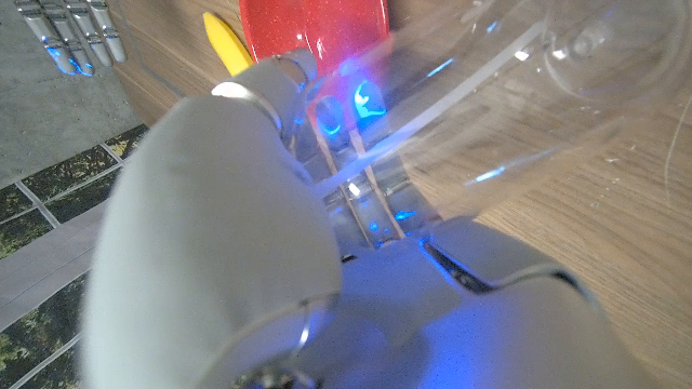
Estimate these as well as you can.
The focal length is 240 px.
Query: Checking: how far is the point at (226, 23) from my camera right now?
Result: Maybe 34.0 cm.
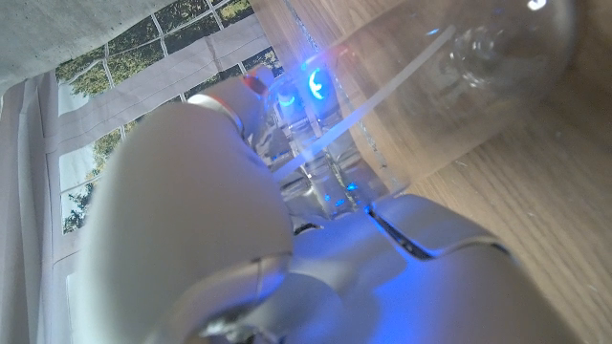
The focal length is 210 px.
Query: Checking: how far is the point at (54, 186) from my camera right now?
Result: Maybe 60.5 cm.
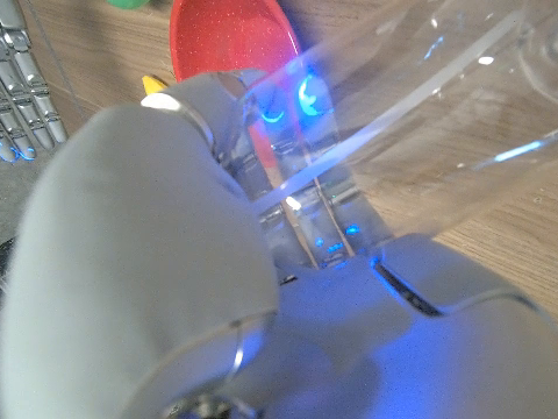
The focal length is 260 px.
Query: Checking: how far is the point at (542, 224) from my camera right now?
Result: Maybe 21.4 cm.
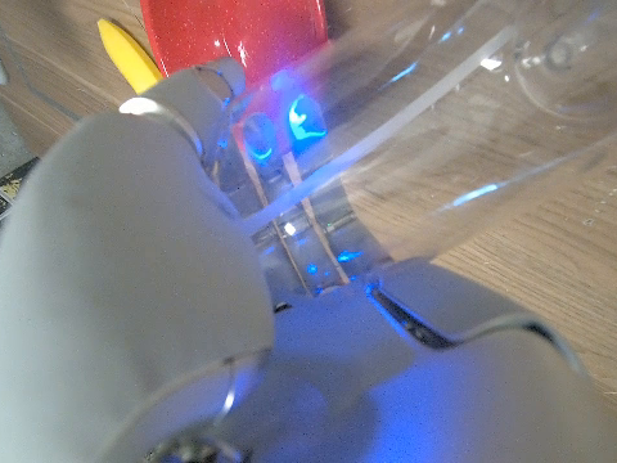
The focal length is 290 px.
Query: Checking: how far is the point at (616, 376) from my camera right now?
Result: Maybe 28.1 cm.
